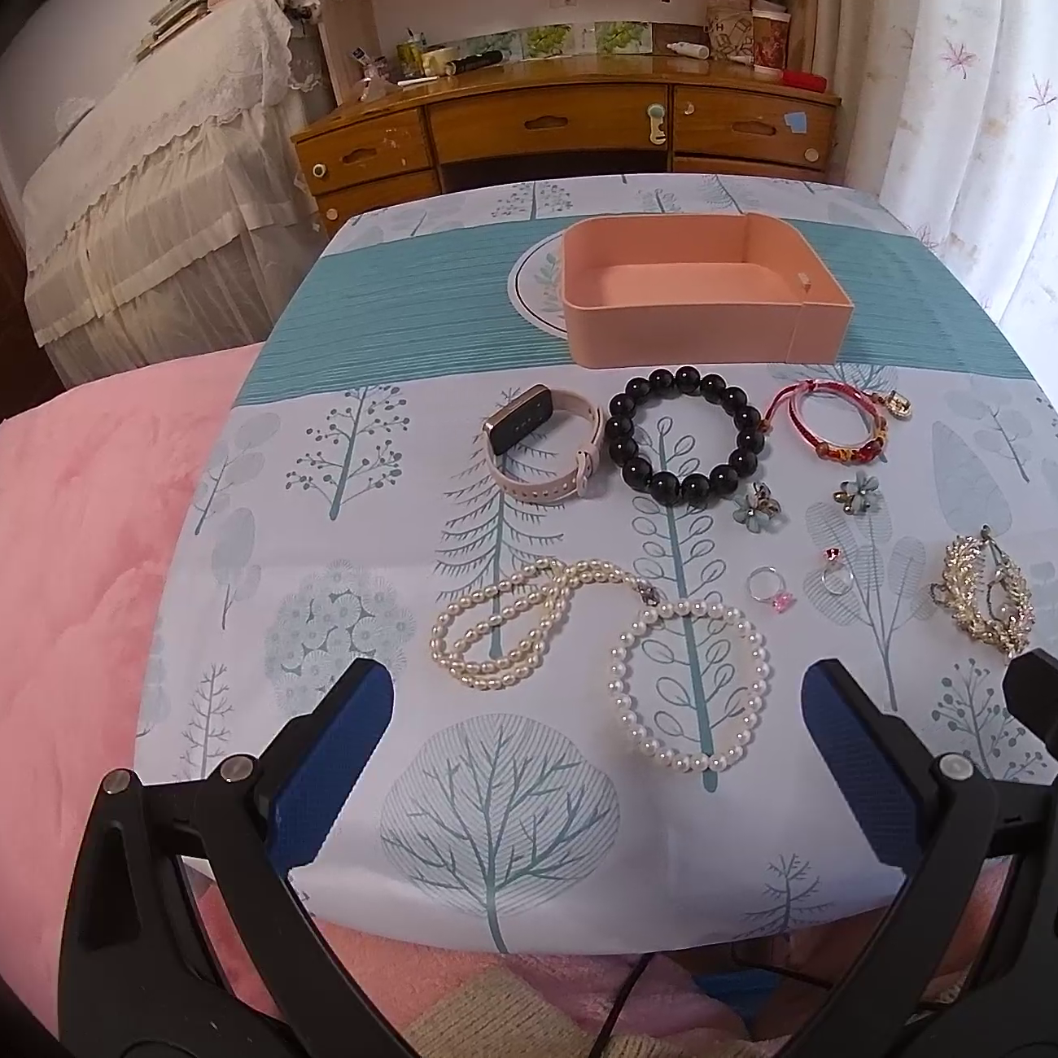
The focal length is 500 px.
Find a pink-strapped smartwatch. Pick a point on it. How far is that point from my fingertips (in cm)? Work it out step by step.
Where the fingertips would meet: at (597, 643), depth ≈ 13.1 cm
Pink-strapped smartwatch: at (531, 409), depth ≈ 26.6 cm
Ahead = object depth - fingertip depth = 26.6 - 13.1 = 13.5 cm
Right of the fingertips ≈ -3.6 cm
Down from the fingertips ≈ -9.0 cm
Total distance = sqrt(ahead^2 + right^2 + down^2) = sqrt(13.5^2 + (-3.6)^2 + (-9.0)^2) = 16.6 cm
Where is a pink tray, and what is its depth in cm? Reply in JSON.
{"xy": [658, 288], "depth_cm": 35.0}
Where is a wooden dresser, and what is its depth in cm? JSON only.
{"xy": [649, 111], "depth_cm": 74.8}
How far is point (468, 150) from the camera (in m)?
0.830
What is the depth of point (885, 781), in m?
0.068
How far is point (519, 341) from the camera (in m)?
0.325
